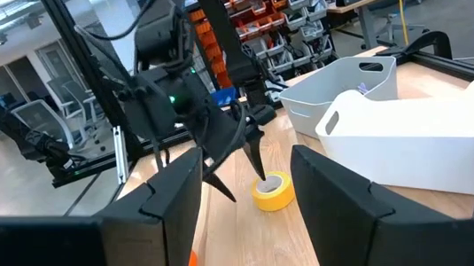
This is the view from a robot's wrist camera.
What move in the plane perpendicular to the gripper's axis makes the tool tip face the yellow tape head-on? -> Roughly 72 millimetres to the right and 211 millimetres down.
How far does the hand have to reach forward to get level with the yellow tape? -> Around 262 millimetres forward.
